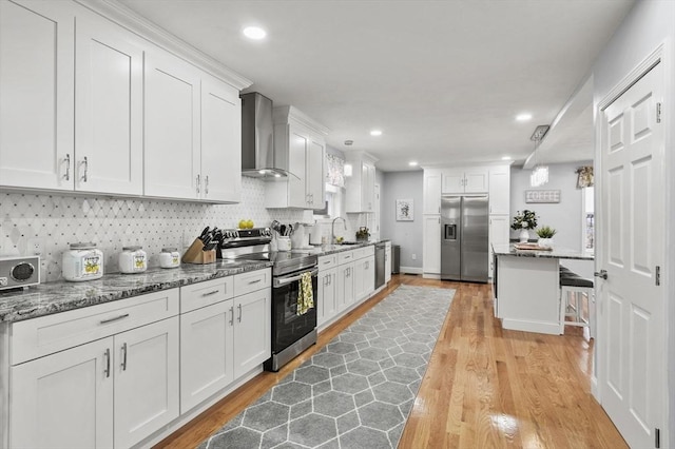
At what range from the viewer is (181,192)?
2.52m

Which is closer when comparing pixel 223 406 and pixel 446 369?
pixel 223 406

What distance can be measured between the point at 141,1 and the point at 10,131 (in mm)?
995

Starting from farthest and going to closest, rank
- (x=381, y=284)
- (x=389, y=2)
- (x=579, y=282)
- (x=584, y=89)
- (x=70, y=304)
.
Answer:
(x=381, y=284) → (x=579, y=282) → (x=584, y=89) → (x=389, y=2) → (x=70, y=304)

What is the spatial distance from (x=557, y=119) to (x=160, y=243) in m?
4.24

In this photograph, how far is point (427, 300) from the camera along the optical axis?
548 cm

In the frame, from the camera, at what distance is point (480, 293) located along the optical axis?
6129 millimetres

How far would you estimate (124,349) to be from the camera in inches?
68.3

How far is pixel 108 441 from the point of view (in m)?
1.66

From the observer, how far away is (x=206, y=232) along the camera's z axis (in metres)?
2.85

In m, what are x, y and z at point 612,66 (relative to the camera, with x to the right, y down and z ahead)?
(1.81, -1.04, 2.31)

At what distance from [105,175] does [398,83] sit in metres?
2.38

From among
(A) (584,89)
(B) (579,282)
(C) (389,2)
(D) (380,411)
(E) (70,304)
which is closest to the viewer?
(E) (70,304)

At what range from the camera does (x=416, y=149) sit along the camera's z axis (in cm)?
591

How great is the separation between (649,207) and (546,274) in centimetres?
245

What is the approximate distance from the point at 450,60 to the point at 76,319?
2.83m

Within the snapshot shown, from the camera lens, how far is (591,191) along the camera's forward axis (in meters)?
6.98

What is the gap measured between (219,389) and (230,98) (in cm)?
226

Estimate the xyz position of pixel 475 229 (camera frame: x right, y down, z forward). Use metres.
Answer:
(2.78, 0.10, 7.11)

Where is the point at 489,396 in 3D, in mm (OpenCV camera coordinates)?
(1104, 1249, 2547)

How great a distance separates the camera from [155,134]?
7.55 ft

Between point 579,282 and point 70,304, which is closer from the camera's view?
point 70,304
